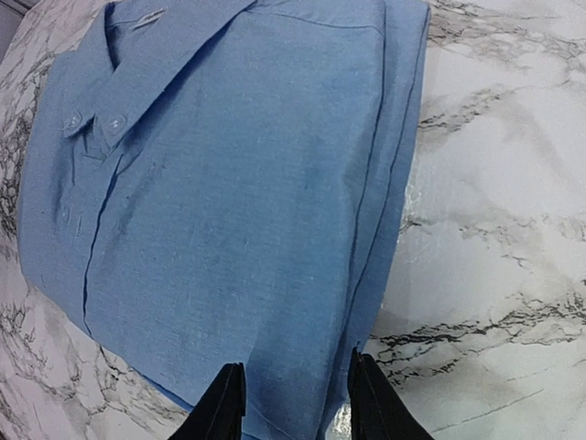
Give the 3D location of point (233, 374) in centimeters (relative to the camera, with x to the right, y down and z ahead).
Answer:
(-1.4, 4.4, 8.1)

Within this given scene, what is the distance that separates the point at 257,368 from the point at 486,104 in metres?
0.153

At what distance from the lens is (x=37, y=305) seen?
0.211m

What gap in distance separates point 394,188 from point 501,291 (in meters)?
0.065

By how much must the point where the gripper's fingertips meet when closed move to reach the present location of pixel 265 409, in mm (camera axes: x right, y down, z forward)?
(-9, 21, 11)

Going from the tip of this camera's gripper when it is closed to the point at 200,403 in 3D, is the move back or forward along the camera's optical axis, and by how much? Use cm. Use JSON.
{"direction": "back", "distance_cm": 2.7}

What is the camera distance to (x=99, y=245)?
0.480ft

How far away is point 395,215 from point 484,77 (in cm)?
8.6

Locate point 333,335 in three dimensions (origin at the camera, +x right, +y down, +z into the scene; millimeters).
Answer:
(17, 41, 105)

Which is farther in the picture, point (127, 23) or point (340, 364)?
point (127, 23)

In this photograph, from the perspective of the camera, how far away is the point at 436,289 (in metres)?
0.120

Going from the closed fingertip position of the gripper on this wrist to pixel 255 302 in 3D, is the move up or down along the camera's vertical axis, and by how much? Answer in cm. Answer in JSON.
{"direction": "up", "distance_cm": 1.9}

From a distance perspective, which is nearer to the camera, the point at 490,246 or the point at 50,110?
the point at 490,246

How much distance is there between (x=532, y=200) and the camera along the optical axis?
110mm

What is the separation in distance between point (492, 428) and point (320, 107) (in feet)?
0.538

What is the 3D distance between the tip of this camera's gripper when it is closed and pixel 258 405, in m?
0.026

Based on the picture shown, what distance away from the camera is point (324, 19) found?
0.434ft

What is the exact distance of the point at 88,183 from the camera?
0.157m

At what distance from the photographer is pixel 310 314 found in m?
0.109

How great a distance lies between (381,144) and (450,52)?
7.1 centimetres

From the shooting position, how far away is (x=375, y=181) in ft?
0.397

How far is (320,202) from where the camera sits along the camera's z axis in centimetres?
11.7

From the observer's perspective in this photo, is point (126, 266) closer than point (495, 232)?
No

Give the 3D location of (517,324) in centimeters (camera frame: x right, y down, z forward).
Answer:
(10.0, 4.6, 10.5)

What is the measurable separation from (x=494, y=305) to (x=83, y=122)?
0.237 meters
